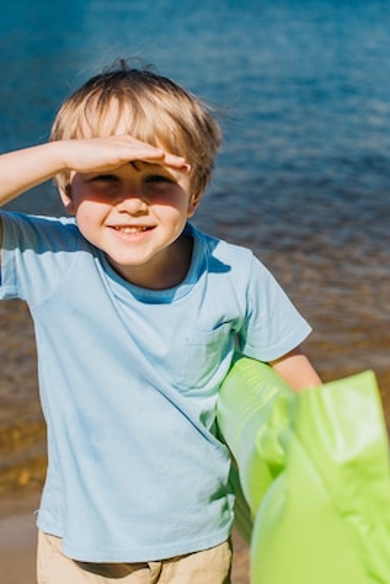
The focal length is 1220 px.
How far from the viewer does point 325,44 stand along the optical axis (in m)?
28.4

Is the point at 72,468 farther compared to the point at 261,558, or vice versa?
the point at 72,468

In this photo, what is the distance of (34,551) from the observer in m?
3.62

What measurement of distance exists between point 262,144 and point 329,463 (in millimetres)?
11669

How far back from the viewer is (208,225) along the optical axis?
8836mm

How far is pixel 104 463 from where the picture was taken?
1849 mm

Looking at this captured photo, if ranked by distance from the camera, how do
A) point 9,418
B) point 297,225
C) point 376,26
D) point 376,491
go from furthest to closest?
point 376,26 > point 297,225 > point 9,418 > point 376,491

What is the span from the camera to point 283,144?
12.9 metres

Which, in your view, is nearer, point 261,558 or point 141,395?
point 261,558

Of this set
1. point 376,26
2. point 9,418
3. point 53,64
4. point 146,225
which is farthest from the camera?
point 376,26

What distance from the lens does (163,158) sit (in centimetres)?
173

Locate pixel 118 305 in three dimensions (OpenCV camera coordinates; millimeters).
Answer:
(-116, 20, 1853)

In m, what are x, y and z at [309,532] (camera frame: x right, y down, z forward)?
(0.12, 0.26, 1.31)

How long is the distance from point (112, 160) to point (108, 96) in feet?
0.53

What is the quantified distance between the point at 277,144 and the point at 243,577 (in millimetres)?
9767

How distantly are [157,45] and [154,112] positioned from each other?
25251 millimetres

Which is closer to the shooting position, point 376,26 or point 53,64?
point 53,64

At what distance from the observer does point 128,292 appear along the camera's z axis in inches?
73.3

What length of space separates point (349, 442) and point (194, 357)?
0.60 metres

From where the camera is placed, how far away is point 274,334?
6.32 ft

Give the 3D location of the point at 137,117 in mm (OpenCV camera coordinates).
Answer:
(-84, -254, 1791)

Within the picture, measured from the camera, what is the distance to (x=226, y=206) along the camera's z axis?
31.3 ft

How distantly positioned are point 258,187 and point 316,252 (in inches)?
103
